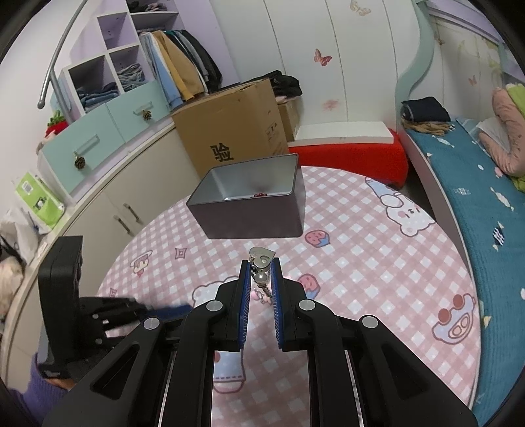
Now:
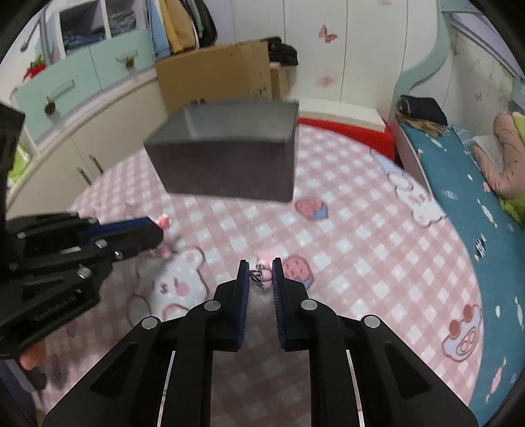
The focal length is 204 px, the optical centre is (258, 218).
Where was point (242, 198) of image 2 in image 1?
[266, 238]
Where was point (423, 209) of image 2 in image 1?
[412, 220]
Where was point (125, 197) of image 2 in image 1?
[173, 243]
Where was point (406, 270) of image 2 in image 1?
[393, 274]
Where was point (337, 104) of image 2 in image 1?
[346, 125]
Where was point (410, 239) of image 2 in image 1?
[398, 249]
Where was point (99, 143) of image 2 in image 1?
[131, 192]
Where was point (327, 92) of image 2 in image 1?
[334, 115]
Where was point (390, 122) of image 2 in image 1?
[398, 131]
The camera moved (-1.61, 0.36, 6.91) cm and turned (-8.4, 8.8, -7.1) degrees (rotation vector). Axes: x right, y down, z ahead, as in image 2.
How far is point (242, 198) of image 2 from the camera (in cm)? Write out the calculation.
Same point in image 1: (266, 238)
Lens distortion: small
With the camera's turn undone = (266, 238) rotated by (8.4, -8.8, 7.1) degrees = (234, 207)
Parallax in y = 207 - 198 = 9 px, too small to triangulate
Depth: about 19.9 cm
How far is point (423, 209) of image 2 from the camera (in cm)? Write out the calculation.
Same point in image 1: (412, 220)
Lens distortion: too large to triangulate
Depth: about 17.0 cm
